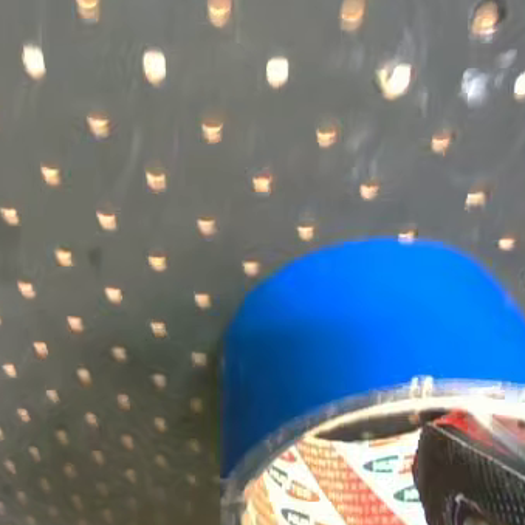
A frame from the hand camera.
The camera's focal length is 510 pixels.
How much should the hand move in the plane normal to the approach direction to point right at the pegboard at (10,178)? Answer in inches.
1.8 inches to the left, then 1.4 inches up
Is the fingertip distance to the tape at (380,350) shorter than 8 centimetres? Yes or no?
yes
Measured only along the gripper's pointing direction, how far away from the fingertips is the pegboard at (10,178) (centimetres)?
approx. 4.7 centimetres
